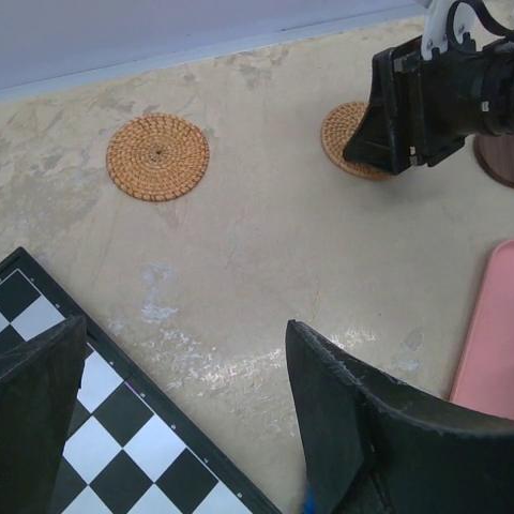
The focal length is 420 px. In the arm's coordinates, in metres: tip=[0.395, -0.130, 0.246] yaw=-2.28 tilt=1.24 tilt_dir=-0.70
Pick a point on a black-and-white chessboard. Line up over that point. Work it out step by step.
Black-and-white chessboard: at (138, 457)
Where the gripper would land: (200, 391)
Gap right in the picture ~ -0.047 m
Gap up in the picture ~ -0.051 m
Picture right, in the arm's axes = (cos(yaw), sin(yaw)) = (cos(-2.28), sin(-2.28)) = (-0.651, -0.759)
Picture up, in the arm's axes = (-sin(yaw), cos(yaw)) = (0.759, -0.651)
Move = gap right * picture right + gap up * picture up = -0.047 * (-0.651, -0.759) + (-0.051) * (0.759, -0.651) = (-0.008, 0.069) m
New position = tip + move = (0.395, -0.130) + (-0.008, 0.069) = (0.387, -0.061) m
Length of the move = sqrt((-0.008)**2 + 0.069**2) = 0.069 m
Lined up before moving (within 0.02 m)? 0.069 >= 0.02, so no
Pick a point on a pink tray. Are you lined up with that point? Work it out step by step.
Pink tray: at (499, 377)
Where the gripper would land: (200, 391)
Gap right in the picture ~ 0.264 m
Gap up in the picture ~ 0.010 m
Picture right, in the arm's axes = (cos(yaw), sin(yaw)) = (cos(-2.28), sin(-2.28)) = (-0.651, -0.759)
Picture up, in the arm's axes = (-sin(yaw), cos(yaw)) = (0.759, -0.651)
Move = gap right * picture right + gap up * picture up = 0.264 * (-0.651, -0.759) + 0.010 * (0.759, -0.651) = (-0.164, -0.207) m
New position = tip + move = (0.395, -0.130) + (-0.164, -0.207) = (0.231, -0.337) m
Length of the move = sqrt((-0.164)**2 + (-0.207)**2) = 0.264 m
Lined up (within 0.02 m)? 0.264 >= 0.02, so no
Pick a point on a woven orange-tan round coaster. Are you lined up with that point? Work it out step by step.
Woven orange-tan round coaster: at (156, 154)
Where the gripper would land: (200, 391)
Gap right in the picture ~ -0.046 m
Gap up in the picture ~ 0.237 m
Picture right, in the arm's axes = (cos(yaw), sin(yaw)) = (cos(-2.28), sin(-2.28)) = (-0.651, -0.759)
Picture up, in the arm's axes = (-sin(yaw), cos(yaw)) = (0.759, -0.651)
Move = gap right * picture right + gap up * picture up = -0.046 * (-0.651, -0.759) + 0.237 * (0.759, -0.651) = (0.210, -0.119) m
New position = tip + move = (0.395, -0.130) + (0.210, -0.119) = (0.605, -0.249) m
Length of the move = sqrt(0.210**2 + (-0.119)**2) = 0.241 m
Lined up (within 0.02 m)? 0.241 >= 0.02, so no
